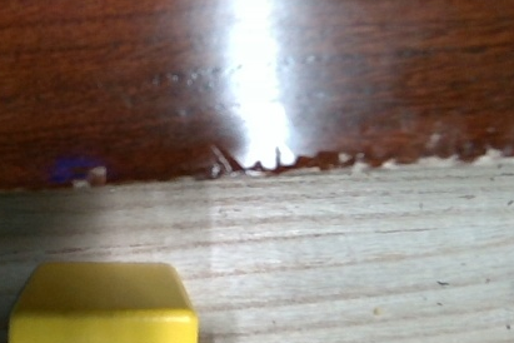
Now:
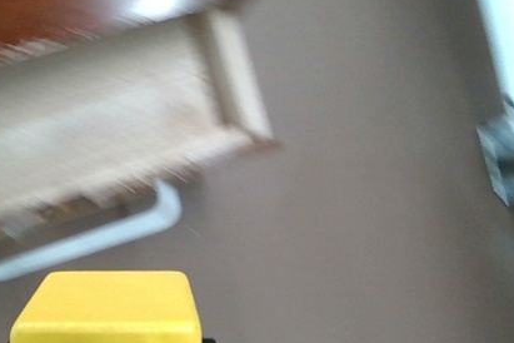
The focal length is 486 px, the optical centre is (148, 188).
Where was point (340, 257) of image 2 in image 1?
out of view
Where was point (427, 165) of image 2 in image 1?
out of view
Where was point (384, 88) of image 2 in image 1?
out of view
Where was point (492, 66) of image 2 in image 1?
out of view
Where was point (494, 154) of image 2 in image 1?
out of view
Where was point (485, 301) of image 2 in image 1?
out of view
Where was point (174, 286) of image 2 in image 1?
moved
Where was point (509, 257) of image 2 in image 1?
out of view
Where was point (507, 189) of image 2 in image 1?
out of view
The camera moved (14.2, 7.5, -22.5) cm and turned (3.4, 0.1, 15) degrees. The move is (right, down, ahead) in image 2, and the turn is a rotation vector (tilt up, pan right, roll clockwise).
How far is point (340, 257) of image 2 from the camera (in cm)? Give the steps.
Same point in image 1: out of view, so can't triangulate
Depth ≈ 55.6 cm
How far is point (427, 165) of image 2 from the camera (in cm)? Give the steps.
Same point in image 1: out of view, so can't triangulate
Depth ≈ 56.6 cm
